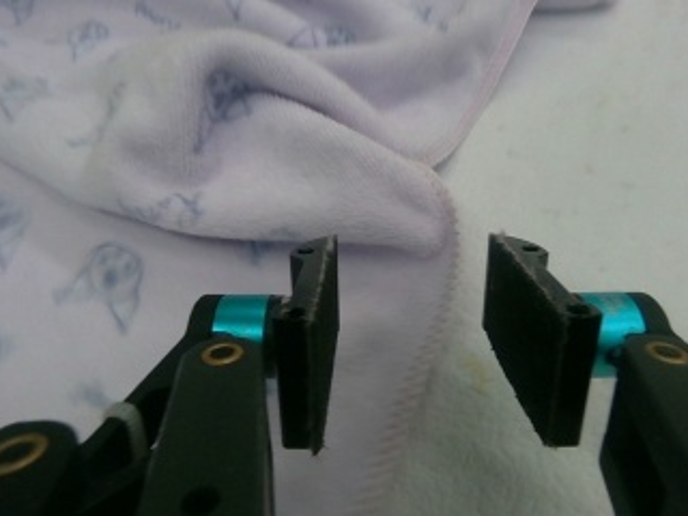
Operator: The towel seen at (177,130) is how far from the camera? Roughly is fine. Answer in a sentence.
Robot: The towel seen at (177,130) sits about 14 centimeters away.
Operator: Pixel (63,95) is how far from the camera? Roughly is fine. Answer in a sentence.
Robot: Pixel (63,95) sits about 18 centimeters away.
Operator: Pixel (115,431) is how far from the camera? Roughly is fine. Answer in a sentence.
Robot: Pixel (115,431) sits about 6 centimeters away.
